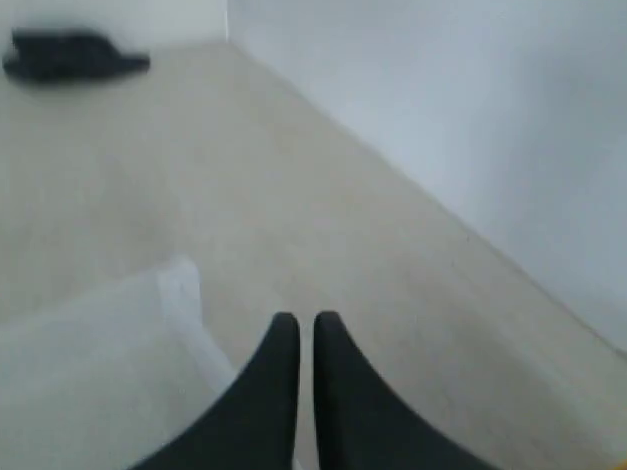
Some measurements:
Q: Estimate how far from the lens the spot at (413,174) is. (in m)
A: 0.572 meters
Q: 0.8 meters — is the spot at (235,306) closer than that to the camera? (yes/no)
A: yes
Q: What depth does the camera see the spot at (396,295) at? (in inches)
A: 17.6 inches
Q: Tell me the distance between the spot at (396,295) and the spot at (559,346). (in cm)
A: 13.7 centimeters
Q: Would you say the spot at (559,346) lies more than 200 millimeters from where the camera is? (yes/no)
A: yes
